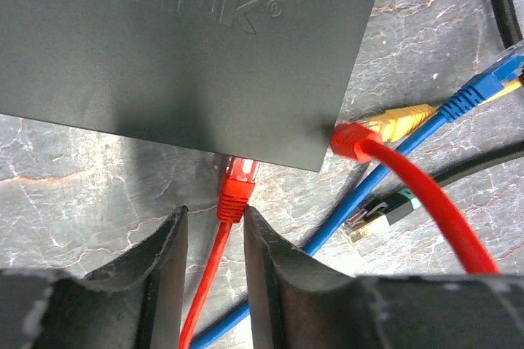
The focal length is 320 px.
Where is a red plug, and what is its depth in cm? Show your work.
Pixel: (350, 134)
Edge pixels: (350, 158), (362, 126)
Size in the image = √((362 - 350)² + (158 - 126)²) = 34 px
True size ≈ 1.4 cm
Distance from the camera = focal length × true size / size in the image = 320 × 1.4 / 34 = 13.2 cm
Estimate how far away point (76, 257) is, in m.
0.150
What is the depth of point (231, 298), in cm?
17.3
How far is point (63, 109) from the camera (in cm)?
10.9
